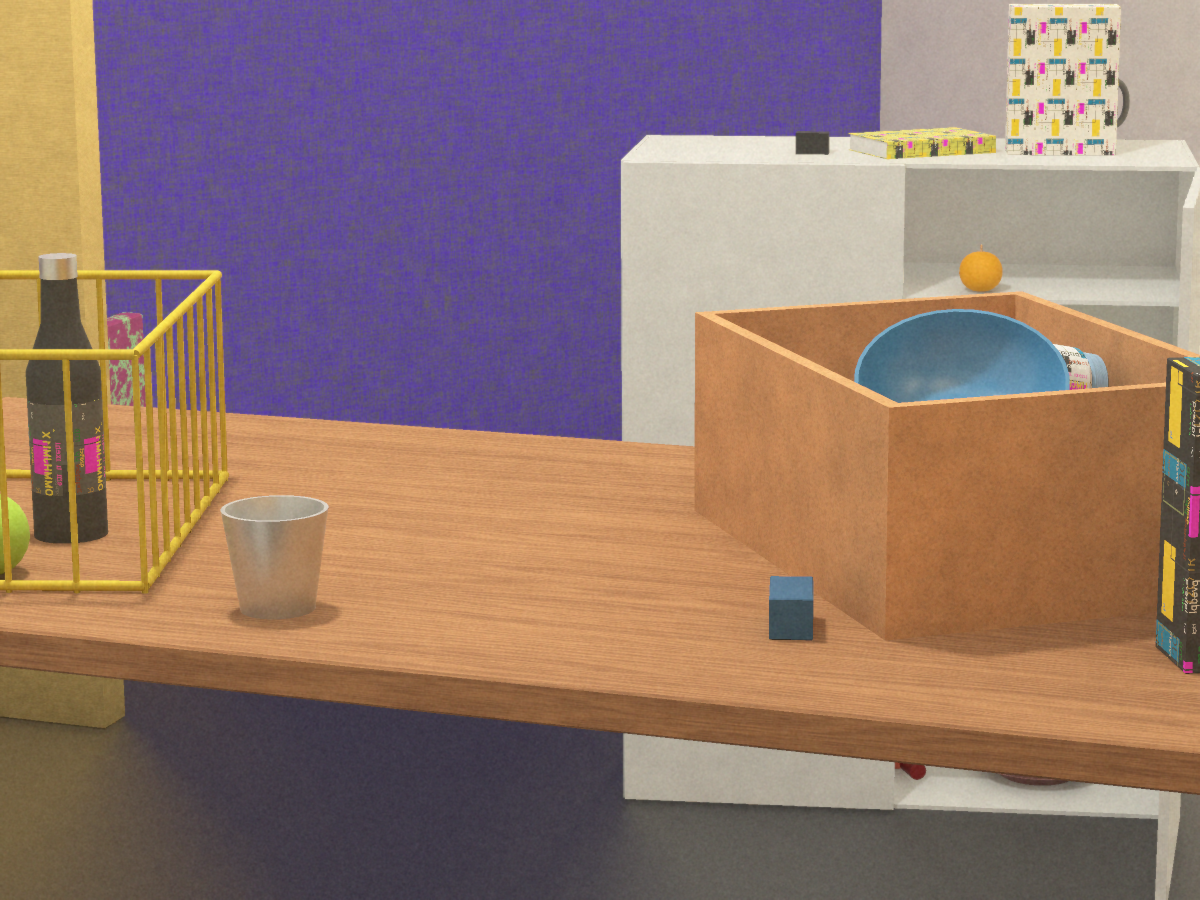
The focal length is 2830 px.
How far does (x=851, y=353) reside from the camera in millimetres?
2391

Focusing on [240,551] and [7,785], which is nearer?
[240,551]

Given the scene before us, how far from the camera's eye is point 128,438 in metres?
2.674

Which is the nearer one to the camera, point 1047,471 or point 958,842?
point 1047,471

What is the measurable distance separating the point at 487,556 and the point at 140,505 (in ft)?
0.935

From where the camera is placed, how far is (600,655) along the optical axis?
1.988 m

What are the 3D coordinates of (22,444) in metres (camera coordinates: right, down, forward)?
(-0.541, -0.005, 2.652)

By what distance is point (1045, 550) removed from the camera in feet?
6.707

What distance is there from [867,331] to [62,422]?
2.208 ft

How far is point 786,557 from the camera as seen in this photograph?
2.193m

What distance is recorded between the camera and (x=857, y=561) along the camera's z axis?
6.749 feet

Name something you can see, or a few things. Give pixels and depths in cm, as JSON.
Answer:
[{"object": "cup", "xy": [275, 553], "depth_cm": 206.1}]

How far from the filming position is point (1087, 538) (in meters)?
2.053

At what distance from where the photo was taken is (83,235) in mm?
4396

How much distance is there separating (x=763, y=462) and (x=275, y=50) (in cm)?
375.3

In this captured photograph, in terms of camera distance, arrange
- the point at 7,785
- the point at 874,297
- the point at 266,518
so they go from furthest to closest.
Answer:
the point at 7,785, the point at 874,297, the point at 266,518

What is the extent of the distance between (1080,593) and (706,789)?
86.57 inches

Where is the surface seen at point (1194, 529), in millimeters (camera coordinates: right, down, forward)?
(402, 54, 1915)
